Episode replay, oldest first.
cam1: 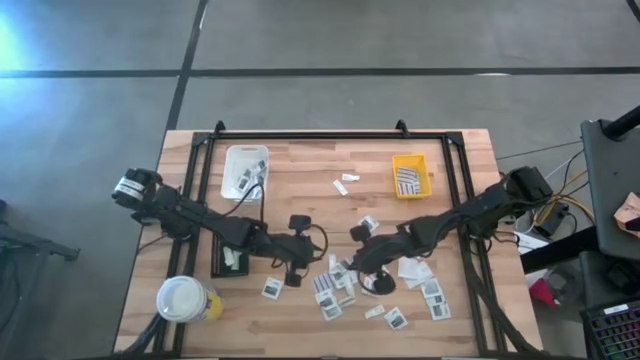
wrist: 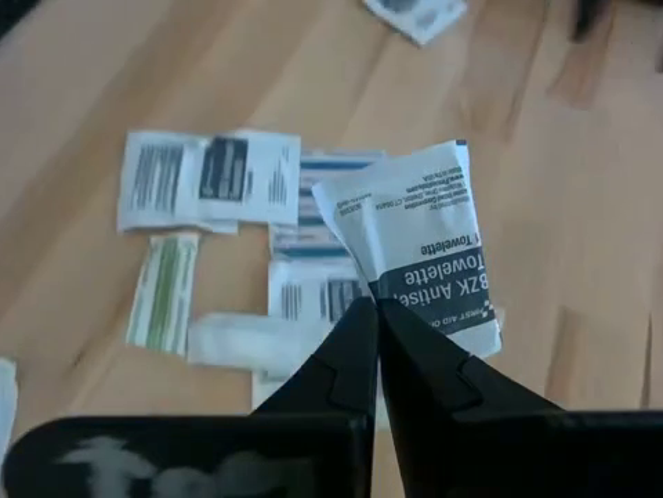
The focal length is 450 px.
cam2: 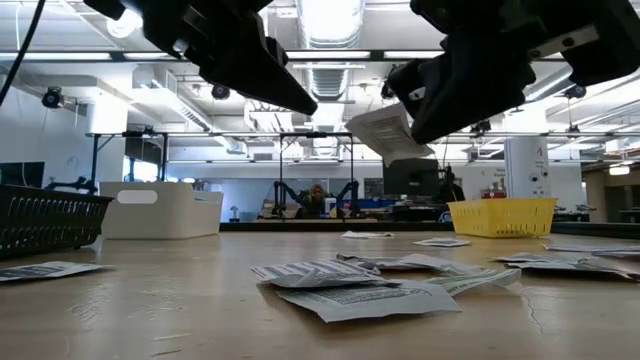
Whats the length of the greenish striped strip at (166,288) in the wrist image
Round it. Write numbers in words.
Five centimetres
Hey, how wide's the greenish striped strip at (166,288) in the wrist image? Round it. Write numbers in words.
Two centimetres
